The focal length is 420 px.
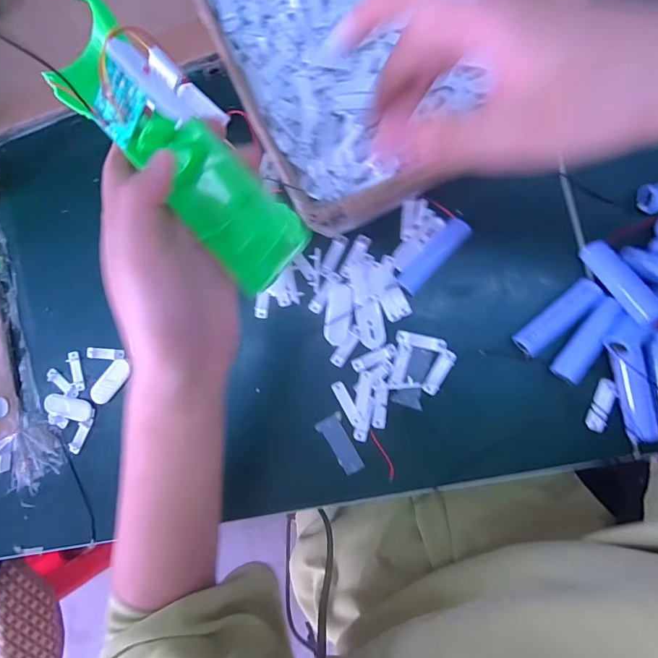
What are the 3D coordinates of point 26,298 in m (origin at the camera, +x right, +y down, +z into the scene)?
(-0.295, -0.030, 0.379)

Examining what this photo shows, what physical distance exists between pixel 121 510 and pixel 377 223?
0.284 m

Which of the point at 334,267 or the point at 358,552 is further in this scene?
the point at 358,552

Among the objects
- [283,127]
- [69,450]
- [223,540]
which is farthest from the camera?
[223,540]

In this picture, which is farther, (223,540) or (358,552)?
(223,540)

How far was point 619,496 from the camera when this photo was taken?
0.397m

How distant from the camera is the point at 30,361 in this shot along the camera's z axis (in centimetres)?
37.6

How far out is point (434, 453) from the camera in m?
0.352

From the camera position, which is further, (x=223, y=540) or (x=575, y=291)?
(x=223, y=540)

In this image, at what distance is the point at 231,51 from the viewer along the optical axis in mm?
294

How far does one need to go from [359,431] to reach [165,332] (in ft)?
0.690

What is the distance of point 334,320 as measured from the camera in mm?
351

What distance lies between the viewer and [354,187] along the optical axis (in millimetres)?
295

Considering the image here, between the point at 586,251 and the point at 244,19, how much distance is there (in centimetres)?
30.0

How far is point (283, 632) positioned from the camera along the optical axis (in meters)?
0.363

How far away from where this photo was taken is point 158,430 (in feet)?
0.689

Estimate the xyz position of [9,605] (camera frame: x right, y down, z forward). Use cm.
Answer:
(-56.6, 48.9, 68.3)

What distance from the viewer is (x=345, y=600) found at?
42.2 cm

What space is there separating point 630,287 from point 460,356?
11.9 cm

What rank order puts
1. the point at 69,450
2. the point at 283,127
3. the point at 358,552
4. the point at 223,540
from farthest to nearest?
the point at 223,540
the point at 358,552
the point at 69,450
the point at 283,127

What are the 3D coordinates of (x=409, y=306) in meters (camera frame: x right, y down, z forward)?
(0.063, -0.019, 0.350)

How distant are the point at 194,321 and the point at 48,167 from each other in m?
0.322

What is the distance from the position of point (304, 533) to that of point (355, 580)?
0.235ft
